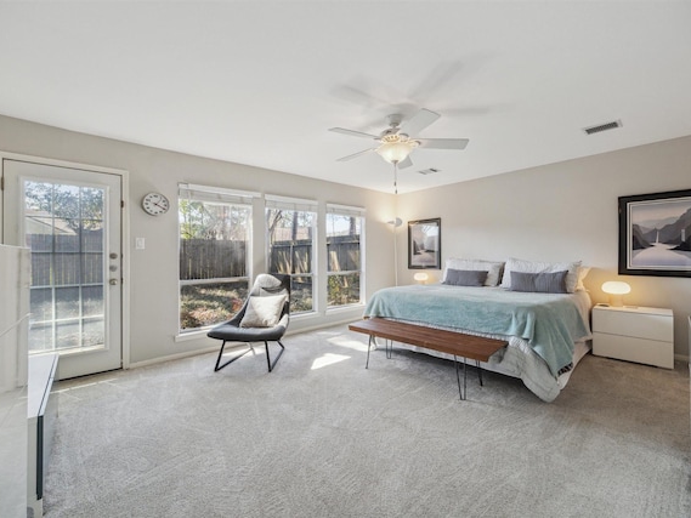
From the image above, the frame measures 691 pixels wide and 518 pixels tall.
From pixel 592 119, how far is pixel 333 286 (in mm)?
3996

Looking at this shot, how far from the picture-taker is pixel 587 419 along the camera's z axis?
2.18 m

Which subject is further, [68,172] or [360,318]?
[360,318]

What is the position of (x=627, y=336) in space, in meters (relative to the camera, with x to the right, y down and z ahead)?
(3.05, 0.84, 3.26)

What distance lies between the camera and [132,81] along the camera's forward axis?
2.32 meters

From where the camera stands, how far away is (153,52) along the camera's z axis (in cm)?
200

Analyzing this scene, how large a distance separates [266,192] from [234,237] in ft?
2.52

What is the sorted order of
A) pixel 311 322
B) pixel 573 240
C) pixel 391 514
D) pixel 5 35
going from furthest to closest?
pixel 311 322 → pixel 573 240 → pixel 5 35 → pixel 391 514

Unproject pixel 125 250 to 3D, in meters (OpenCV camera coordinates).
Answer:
(-2.30, -0.09, 3.44)

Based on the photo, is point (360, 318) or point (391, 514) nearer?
point (391, 514)

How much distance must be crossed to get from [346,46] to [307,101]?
0.73 metres

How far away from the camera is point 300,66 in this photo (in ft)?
6.91

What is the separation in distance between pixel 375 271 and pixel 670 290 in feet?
13.1

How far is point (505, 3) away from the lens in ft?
5.08

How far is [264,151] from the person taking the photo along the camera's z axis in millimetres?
3744

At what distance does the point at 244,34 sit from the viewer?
1836mm

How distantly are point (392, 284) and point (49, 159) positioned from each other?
5073mm

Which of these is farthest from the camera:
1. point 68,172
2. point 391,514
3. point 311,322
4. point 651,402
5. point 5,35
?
point 311,322

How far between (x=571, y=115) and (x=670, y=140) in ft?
5.29

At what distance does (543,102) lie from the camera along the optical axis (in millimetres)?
2493

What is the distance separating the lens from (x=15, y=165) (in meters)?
2.93

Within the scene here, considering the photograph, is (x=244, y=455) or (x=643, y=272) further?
(x=643, y=272)

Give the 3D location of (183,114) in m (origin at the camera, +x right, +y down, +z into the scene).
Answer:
(-1.39, -1.26, 2.82)
